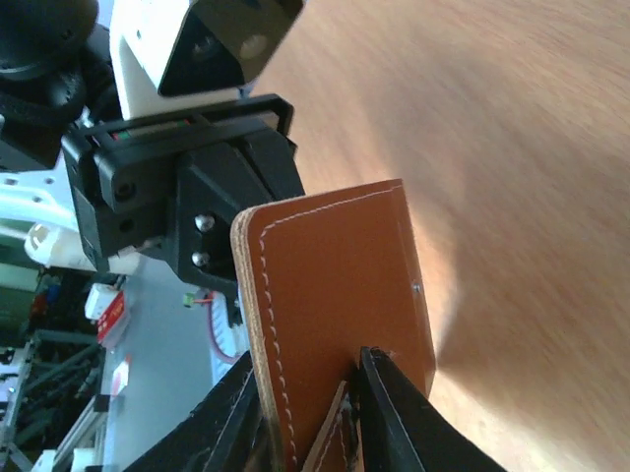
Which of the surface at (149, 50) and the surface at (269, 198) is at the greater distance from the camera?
the surface at (269, 198)
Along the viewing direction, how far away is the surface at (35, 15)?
about 5.8 inches
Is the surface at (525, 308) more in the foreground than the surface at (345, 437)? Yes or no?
no
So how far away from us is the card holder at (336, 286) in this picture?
about 3.9 inches
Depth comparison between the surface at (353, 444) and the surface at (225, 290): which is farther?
the surface at (225, 290)
